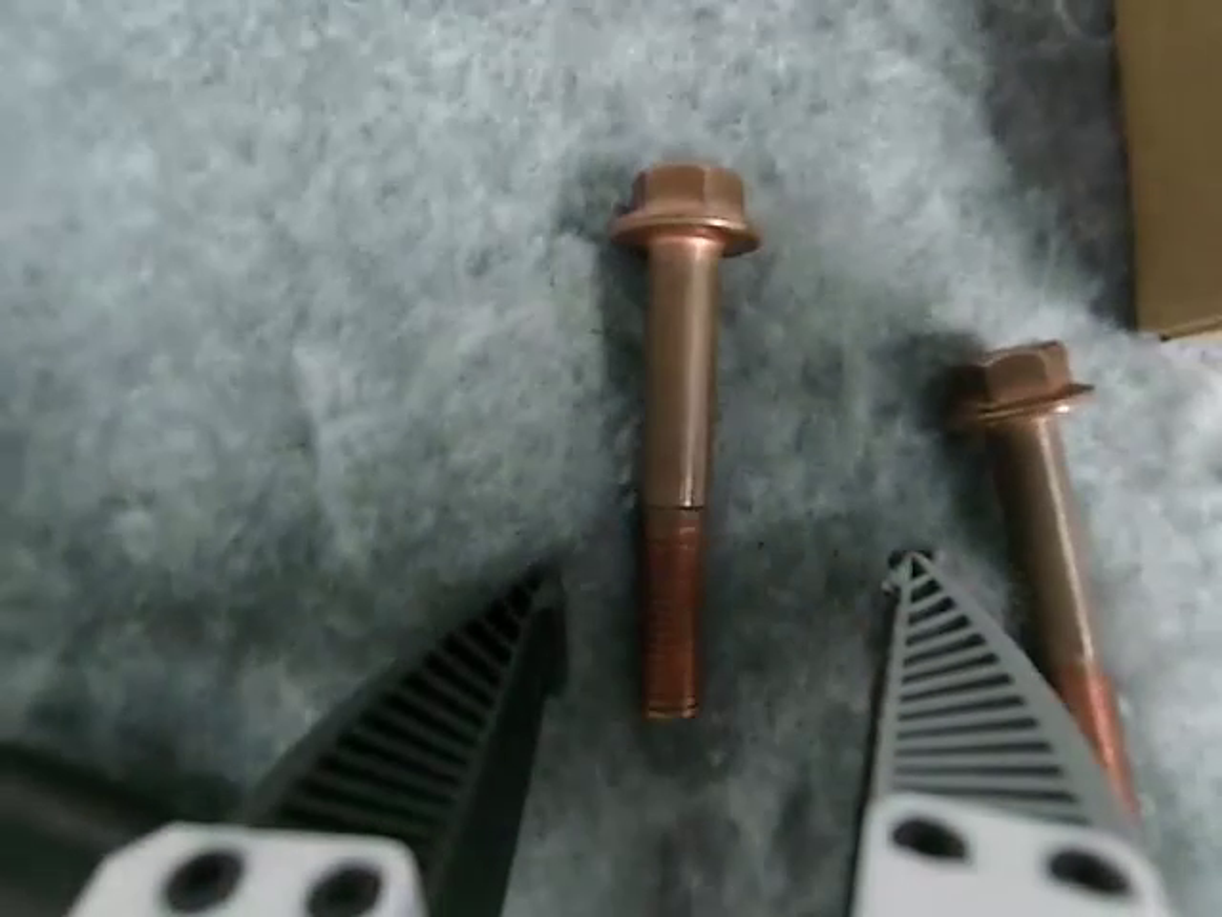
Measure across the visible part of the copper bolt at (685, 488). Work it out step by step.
Physical size ≈ 8.1 cm
Endpoints: (685, 165), (685, 717)
Size in pixels = 717 - 165 = 552 px
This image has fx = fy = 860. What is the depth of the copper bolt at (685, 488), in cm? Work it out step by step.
Distance = focal length · physical size / size in pixels = 860 · 8.1 / 552 = 12.6 cm
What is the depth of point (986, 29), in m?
0.148
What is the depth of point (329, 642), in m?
0.123
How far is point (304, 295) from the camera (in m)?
0.128
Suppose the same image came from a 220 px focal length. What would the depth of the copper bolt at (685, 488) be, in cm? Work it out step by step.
Distance = focal length · physical size / size in pixels = 220 · 8.1 / 552 = 3.2 cm
